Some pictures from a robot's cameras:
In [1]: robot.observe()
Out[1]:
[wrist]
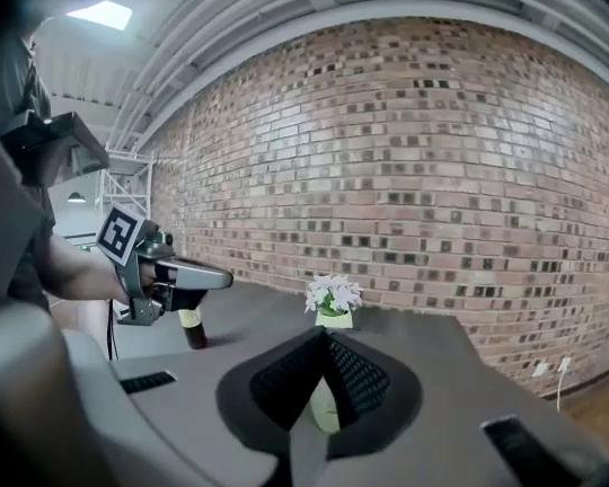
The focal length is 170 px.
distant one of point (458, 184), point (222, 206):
Point (222, 206)
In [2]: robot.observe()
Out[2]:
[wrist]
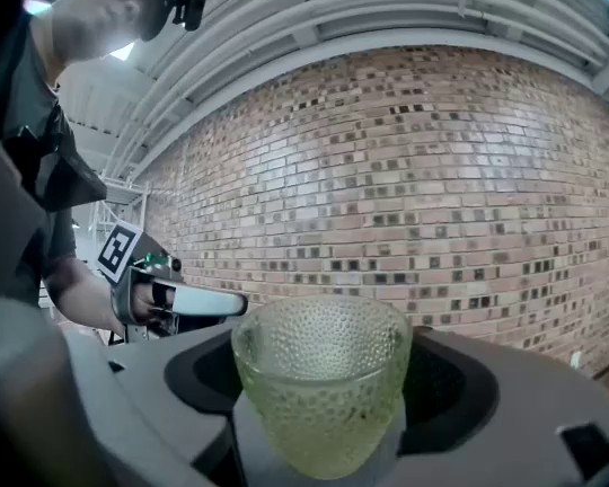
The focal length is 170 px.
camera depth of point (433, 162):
55.7 centimeters
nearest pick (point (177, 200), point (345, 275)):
Point (345, 275)
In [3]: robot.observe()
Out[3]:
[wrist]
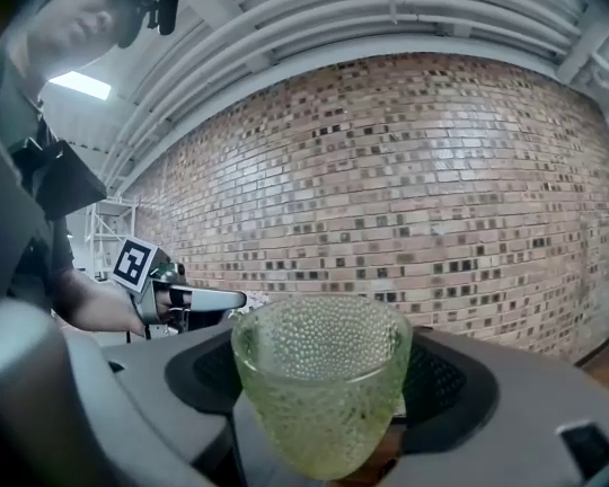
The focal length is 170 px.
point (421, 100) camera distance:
63.3 centimeters
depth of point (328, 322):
8.8 centimeters
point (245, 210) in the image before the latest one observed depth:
95.7 centimeters
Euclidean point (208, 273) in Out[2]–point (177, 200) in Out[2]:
78.9 centimeters
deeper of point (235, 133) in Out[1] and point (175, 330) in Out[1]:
Point (235, 133) in Out[1]
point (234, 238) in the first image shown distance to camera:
103.4 centimeters
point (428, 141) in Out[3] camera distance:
63.5 centimeters
